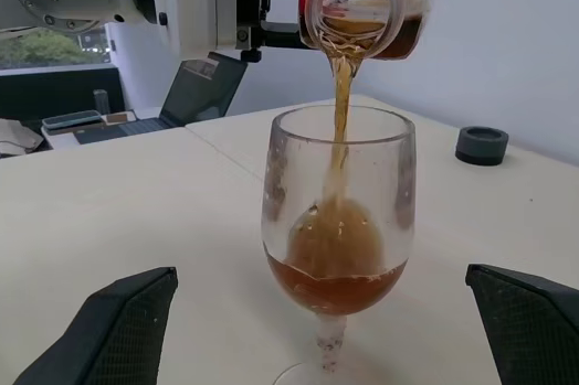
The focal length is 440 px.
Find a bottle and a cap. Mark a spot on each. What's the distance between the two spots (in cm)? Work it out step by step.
Bottle: pixel (345, 21), depth ~ 19.3 cm
Cap: pixel (480, 145), depth ~ 58.9 cm
Difference in the image plane ~ 24.4 cm
Depth difference = 58.9 - 19.3 = 39.6 cm
Straight-line distance = sqrt(difference in the image plane**2 + depth difference**2) = sqrt(24.4**2 + 39.6**2) = 46.5 cm
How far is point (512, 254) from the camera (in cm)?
40.7
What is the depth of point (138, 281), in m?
0.09
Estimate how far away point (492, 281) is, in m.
0.09
